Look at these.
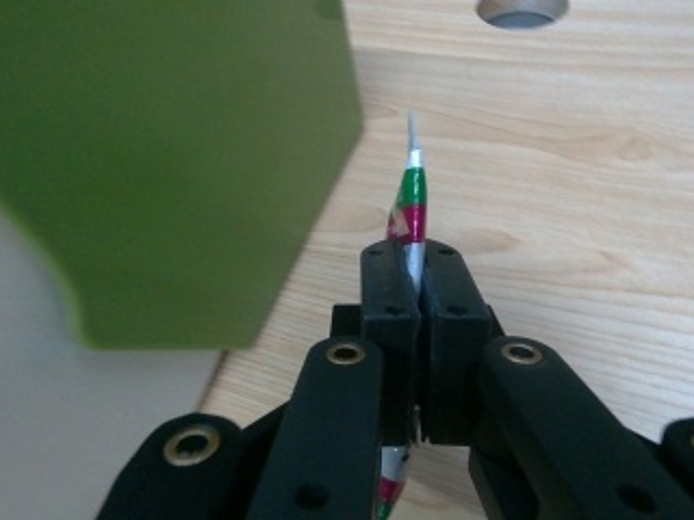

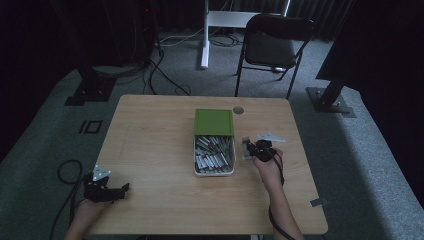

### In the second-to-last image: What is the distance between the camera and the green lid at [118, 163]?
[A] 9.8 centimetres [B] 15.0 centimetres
[A]

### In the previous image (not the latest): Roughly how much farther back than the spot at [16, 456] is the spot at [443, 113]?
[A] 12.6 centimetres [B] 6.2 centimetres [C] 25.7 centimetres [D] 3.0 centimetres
[A]

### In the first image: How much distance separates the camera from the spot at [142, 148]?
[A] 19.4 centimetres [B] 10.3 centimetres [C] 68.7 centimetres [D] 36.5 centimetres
[B]

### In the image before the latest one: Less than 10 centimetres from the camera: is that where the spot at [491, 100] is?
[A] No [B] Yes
[A]

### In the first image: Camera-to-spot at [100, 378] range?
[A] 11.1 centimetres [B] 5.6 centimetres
[A]

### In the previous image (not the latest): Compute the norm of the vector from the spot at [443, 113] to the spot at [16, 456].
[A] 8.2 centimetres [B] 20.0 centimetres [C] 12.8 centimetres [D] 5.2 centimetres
[B]

